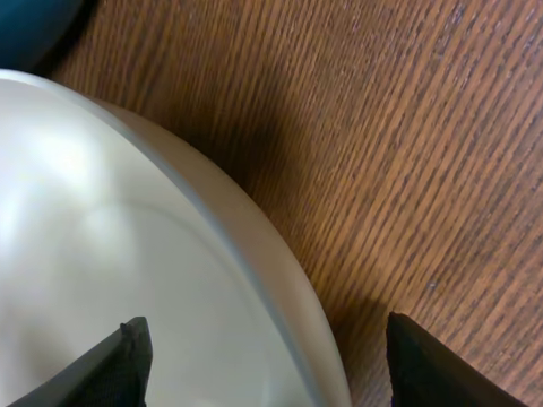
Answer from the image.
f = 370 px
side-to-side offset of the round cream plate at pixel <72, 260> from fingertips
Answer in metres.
0.083 m to the left.
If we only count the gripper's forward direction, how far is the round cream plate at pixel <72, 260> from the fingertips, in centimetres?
6.3 cm.
